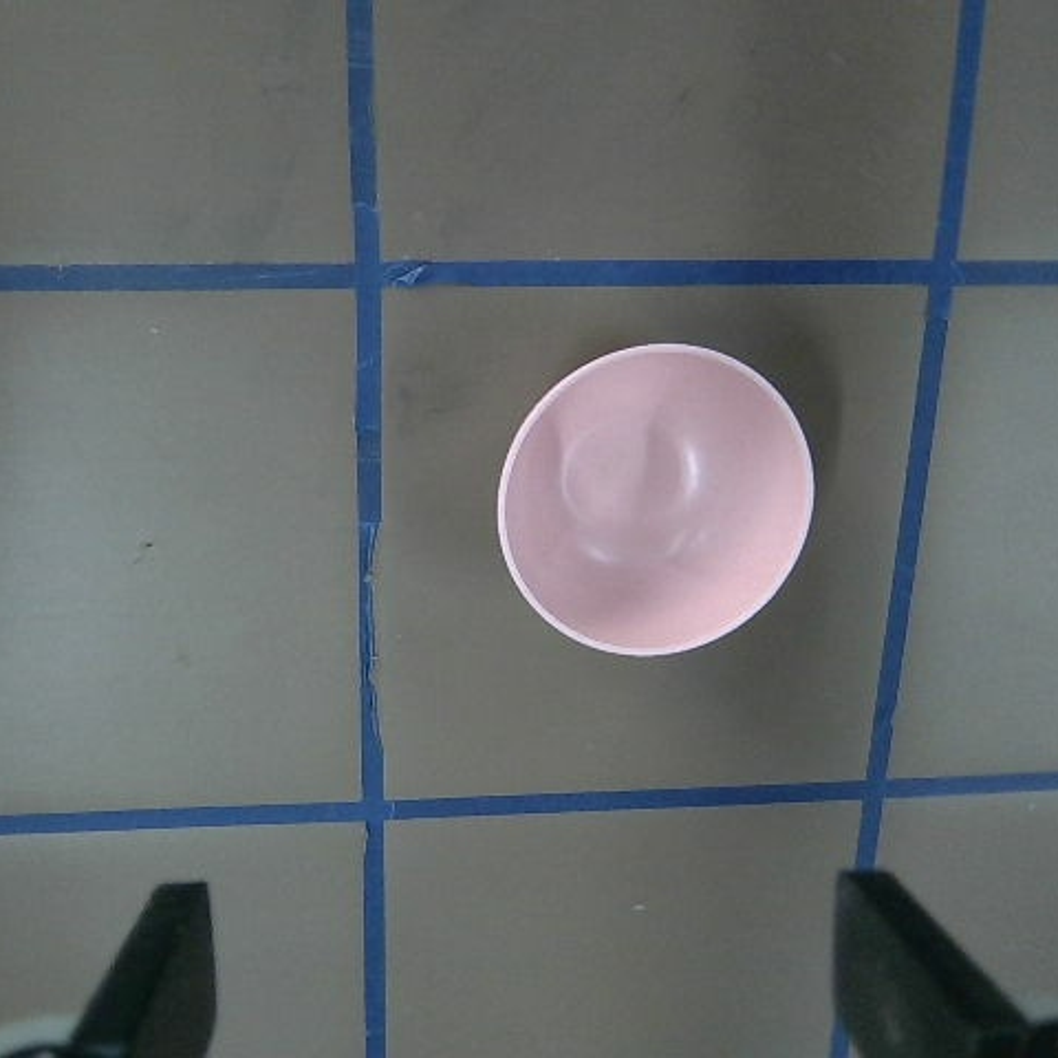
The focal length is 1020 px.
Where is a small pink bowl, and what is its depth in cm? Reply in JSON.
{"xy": [660, 472], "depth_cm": 42.5}
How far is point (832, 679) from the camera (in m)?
0.47
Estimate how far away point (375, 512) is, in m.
0.43
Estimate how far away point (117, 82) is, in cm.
37.6
